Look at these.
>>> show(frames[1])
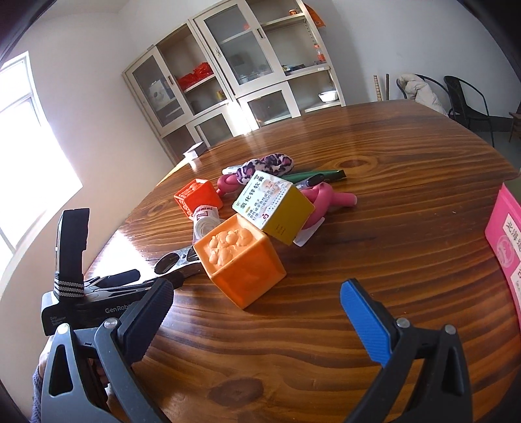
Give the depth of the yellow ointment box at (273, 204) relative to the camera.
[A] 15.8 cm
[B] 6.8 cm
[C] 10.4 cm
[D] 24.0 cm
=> [A]
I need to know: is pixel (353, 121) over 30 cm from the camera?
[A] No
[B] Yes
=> [B]
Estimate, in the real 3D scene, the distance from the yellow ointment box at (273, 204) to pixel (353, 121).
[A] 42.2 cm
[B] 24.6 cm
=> [A]
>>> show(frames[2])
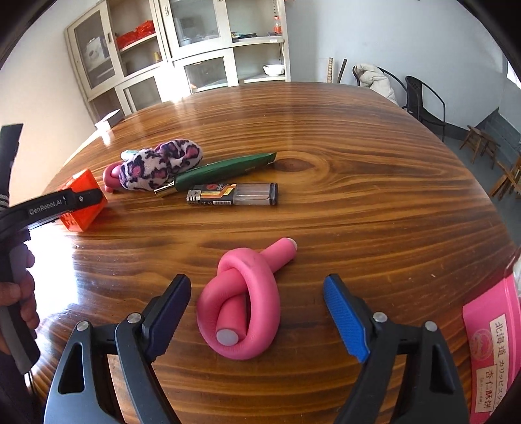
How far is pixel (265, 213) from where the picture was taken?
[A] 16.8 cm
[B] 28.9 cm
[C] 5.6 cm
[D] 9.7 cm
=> [A]
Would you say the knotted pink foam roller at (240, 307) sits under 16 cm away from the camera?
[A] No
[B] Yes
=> [B]
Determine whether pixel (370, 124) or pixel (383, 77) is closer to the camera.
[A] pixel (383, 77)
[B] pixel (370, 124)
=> [B]
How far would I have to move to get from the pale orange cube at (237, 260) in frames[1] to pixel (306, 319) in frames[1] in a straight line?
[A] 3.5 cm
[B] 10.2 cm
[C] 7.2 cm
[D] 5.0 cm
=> [C]
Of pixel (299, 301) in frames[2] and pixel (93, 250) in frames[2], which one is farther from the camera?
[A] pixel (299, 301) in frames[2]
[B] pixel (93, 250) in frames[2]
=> [B]
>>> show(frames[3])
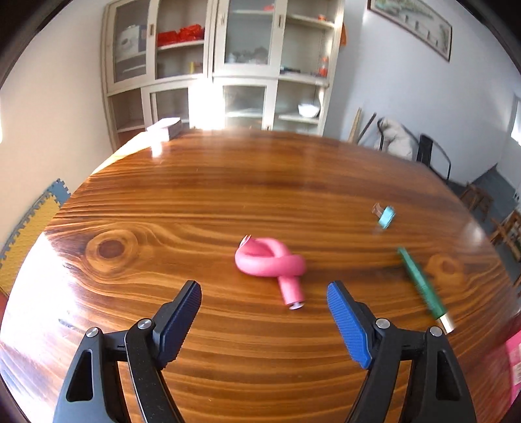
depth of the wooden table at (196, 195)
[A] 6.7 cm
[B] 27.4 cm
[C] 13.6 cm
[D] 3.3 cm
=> [B]
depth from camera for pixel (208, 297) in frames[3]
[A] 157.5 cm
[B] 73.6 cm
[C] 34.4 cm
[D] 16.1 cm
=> [D]
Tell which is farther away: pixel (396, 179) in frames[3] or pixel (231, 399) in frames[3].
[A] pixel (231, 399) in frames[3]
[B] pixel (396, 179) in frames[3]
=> [B]
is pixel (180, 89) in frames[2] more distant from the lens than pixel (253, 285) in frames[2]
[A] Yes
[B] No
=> [A]
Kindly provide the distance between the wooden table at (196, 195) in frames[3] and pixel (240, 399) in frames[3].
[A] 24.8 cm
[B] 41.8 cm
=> [A]
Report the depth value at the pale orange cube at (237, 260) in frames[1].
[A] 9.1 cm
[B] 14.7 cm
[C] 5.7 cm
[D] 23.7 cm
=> [B]
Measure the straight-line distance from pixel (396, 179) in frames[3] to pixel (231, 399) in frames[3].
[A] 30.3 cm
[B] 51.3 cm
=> [B]
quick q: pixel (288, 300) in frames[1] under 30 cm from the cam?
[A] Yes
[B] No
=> [A]
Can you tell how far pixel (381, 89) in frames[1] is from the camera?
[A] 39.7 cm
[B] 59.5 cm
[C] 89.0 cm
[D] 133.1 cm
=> [D]
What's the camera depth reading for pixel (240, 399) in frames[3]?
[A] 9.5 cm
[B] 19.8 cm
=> [A]
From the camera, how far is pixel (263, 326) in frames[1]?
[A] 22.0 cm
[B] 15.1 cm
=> [B]
